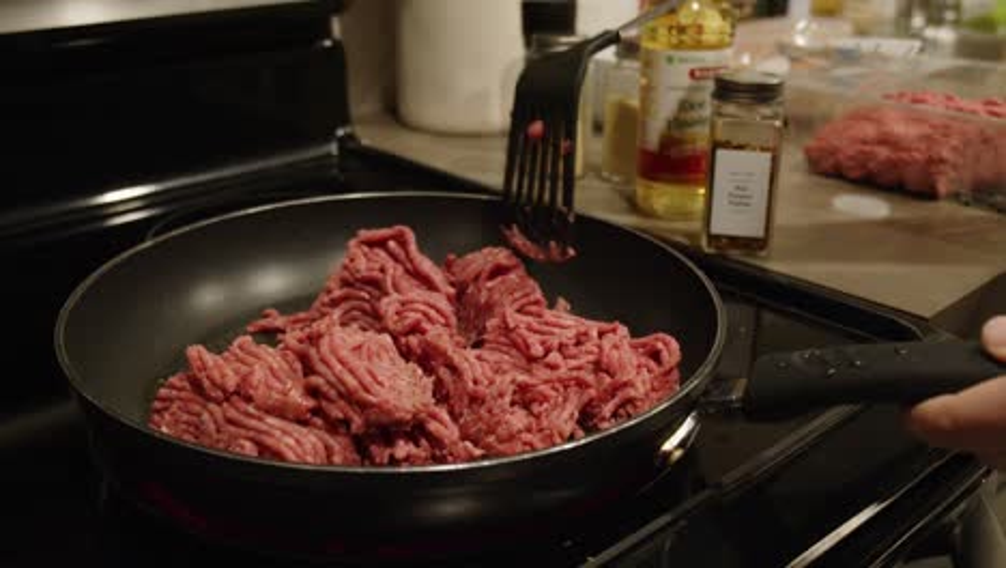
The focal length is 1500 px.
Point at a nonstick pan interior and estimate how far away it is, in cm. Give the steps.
Position in the image: (302, 259)
Opposite edges: (69, 304), (688, 265)
Span in pixels = sqrt((688 - 69)^2 + (304 - 265)^2) = 620 px
Physical span: about 32.2 cm
Depth = focal length * physical span / span in pixels = 1500 * 32.2 / 620 = 77.9 cm
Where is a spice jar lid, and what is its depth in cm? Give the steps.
Position in the image: (746, 87)
Opposite edges: (716, 84), (781, 87)
Span in pixels = sqrt((781 - 716)^2 + (87 - 84)^2) = 65 px
Physical span: about 3.4 cm
Depth = focal length * physical span / span in pixels = 1500 * 3.4 / 65 = 78.5 cm
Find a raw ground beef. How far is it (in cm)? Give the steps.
Position in the image: (418, 368)
Opposite edges: (160, 390), (676, 347)
Span in pixels = sqrt((676 - 160)^2 + (390 - 347)^2) = 518 px
Physical span: about 23.2 cm
Depth = focal length * physical span / span in pixels = 1500 * 23.2 / 518 = 67.2 cm
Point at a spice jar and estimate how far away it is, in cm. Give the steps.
Position in the image: (744, 162)
Opposite edges: (738, 252), (751, 69)
Span in pixels = sqrt((751 - 738)^2 + (252 - 69)^2) = 183 px
Physical span: about 10.0 cm
Depth = focal length * physical span / span in pixels = 1500 * 10.0 / 183 = 82.0 cm
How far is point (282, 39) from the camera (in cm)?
93.8
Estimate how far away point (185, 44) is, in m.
0.885
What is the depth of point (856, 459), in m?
0.649
